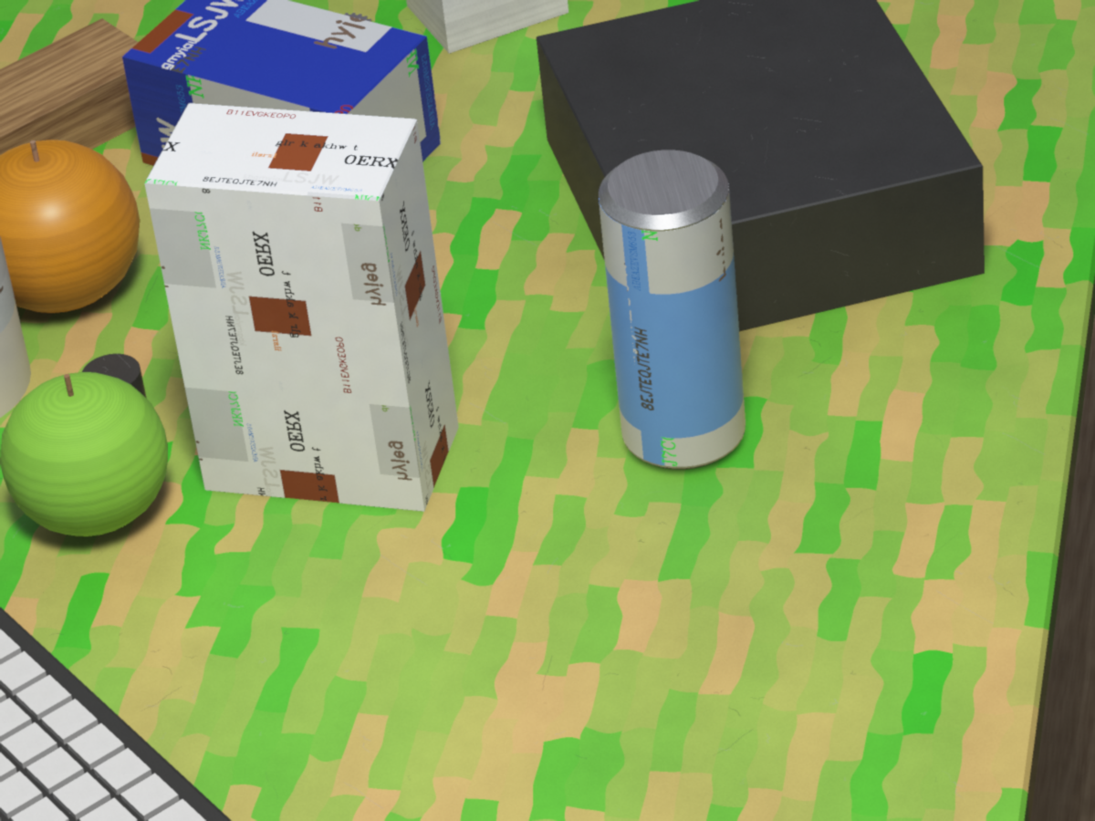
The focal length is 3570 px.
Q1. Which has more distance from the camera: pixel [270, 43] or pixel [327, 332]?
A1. Pixel [270, 43]

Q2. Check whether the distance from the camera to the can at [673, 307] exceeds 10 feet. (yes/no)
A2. No

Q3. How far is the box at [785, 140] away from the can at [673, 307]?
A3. About 0.5 feet

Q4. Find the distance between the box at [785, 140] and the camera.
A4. About 5.2 feet

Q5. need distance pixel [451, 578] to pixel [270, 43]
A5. About 1.1 feet

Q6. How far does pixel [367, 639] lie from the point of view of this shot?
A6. About 4.8 feet

